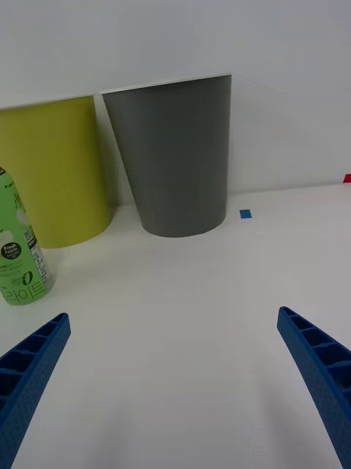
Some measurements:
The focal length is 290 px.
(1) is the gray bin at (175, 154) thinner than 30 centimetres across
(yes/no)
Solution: Yes
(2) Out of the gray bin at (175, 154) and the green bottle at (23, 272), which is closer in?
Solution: The green bottle
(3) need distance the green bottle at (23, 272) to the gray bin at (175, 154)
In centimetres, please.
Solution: 24.9 centimetres
